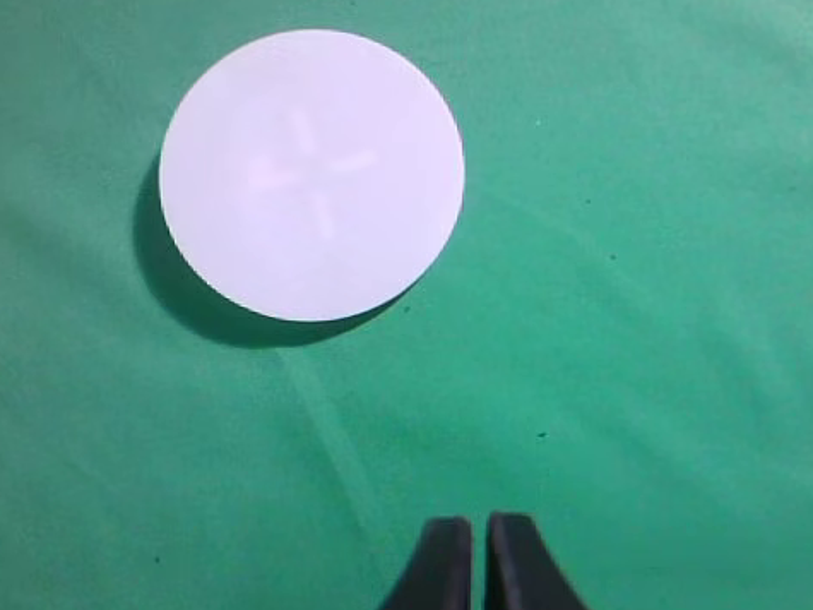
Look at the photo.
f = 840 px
gripper aperture needed for the white round plate at <312, 173>?
A) 9.6 in
B) 4.7 in
C) 2.3 in
D) 1.2 in
B) 4.7 in
From where this photo was taken, how far away is the white round plate at <312, 173>?
A) 7.1 in
B) 3.8 in
C) 13.0 in
D) 2.1 in
C) 13.0 in
